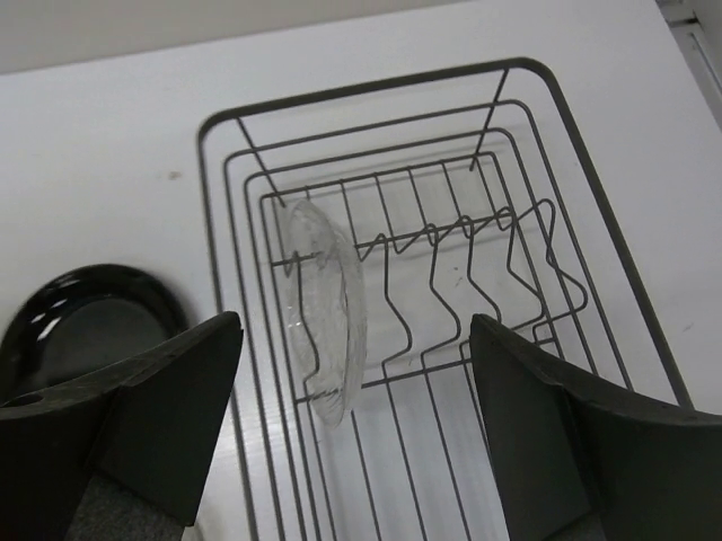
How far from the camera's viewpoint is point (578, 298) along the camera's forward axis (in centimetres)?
37.6

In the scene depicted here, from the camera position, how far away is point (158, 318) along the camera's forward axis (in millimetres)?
358

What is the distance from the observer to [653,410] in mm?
69

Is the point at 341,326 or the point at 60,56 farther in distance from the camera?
the point at 60,56

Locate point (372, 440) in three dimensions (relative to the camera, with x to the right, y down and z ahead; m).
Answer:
(0.001, 0.133, 0.340)

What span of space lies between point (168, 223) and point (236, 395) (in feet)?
0.529

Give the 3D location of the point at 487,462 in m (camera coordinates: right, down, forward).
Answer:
(0.089, 0.149, 0.336)

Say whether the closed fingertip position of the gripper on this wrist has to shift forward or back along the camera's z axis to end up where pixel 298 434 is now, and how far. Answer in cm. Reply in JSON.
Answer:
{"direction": "forward", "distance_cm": 19.2}

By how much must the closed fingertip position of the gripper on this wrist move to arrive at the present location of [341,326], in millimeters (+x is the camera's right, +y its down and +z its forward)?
(-18, 29, 210)

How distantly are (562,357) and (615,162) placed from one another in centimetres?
19.6

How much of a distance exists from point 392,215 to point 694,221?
277 mm

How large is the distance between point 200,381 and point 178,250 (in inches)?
11.63

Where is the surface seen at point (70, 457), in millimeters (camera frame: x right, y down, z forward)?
(-46, 29, 67)

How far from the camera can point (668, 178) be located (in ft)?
1.351

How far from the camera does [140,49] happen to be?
0.433 m

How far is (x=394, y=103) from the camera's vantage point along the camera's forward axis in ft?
1.398

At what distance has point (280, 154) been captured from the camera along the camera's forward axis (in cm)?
40.8

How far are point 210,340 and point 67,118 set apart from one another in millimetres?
414

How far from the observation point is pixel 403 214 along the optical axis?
0.394m

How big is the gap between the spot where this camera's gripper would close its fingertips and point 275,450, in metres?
0.234

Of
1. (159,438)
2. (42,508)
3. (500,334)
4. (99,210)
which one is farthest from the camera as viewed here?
(99,210)

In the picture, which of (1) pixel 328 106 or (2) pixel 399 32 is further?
(2) pixel 399 32

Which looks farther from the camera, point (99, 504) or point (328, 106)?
point (328, 106)

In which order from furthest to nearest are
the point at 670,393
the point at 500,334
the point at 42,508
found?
the point at 670,393, the point at 500,334, the point at 42,508

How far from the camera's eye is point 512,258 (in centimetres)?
38.5

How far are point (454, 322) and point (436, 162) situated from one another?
14.5 cm

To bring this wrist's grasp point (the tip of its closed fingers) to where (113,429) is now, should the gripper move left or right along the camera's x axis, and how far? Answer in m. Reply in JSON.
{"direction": "left", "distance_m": 0.040}
